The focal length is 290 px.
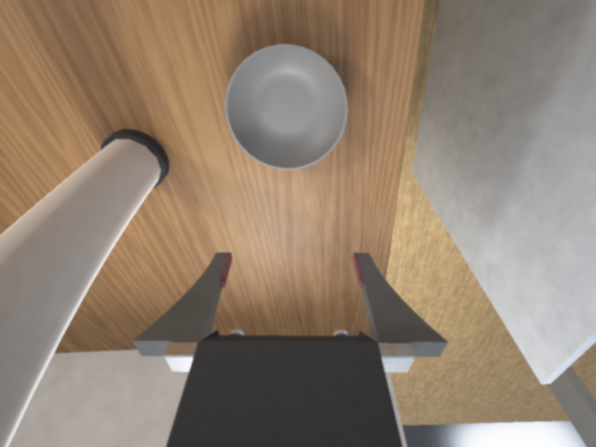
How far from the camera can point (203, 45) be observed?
33.8 cm

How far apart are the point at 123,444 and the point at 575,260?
1006mm

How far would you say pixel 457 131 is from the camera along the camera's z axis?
94.1 centimetres

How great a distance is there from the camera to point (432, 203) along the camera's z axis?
3.898 ft

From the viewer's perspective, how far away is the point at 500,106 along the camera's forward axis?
721mm

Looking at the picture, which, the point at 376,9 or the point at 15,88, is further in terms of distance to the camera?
the point at 15,88

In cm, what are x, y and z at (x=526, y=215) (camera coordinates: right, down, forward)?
(52.8, -1.8, 65.9)

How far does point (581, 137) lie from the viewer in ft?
1.675

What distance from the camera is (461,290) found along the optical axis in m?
2.000

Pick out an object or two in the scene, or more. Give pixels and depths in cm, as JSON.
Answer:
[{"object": "bowl", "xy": [286, 106], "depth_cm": 37.8}]

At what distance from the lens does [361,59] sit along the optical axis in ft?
1.135

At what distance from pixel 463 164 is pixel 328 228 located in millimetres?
658

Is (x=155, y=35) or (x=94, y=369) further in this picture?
(x=94, y=369)

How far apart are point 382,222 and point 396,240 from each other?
1.285 metres

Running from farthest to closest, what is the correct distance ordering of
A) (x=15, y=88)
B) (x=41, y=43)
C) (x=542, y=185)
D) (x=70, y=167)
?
(x=542, y=185), (x=70, y=167), (x=15, y=88), (x=41, y=43)

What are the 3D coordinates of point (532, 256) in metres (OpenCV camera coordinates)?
(0.535, 0.075, 0.651)

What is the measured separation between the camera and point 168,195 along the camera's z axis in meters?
0.473

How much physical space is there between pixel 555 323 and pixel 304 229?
22.47 inches
